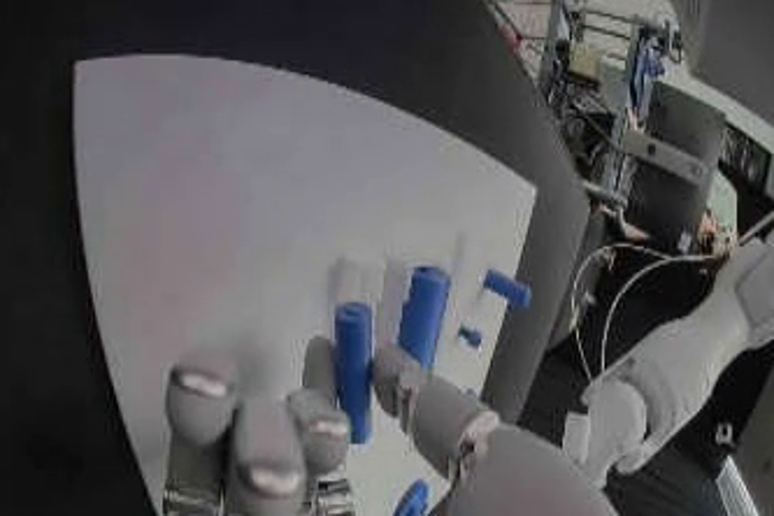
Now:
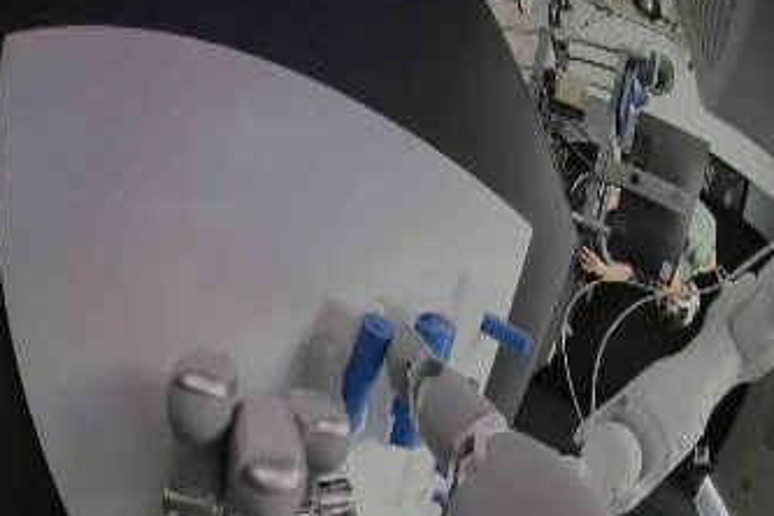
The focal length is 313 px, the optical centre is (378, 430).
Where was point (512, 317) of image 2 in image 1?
[518, 275]
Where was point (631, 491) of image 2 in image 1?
[638, 450]
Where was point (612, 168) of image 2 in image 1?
[628, 138]
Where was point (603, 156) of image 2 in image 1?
[618, 126]
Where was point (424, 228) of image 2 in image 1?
[430, 195]
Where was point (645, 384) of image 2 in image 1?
[653, 346]
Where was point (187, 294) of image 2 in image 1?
[240, 245]
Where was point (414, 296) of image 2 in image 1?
[423, 253]
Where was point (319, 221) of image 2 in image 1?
[341, 190]
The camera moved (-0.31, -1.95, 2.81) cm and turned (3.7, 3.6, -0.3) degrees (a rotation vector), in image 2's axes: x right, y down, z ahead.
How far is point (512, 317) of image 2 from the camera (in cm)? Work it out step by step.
In image 1: (518, 275)
Lens distortion: too large to triangulate
Estimated depth ≈ 36.2 cm
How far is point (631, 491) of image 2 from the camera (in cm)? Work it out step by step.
In image 1: (638, 450)
Lens distortion: too large to triangulate
Estimated depth ≈ 32.4 cm
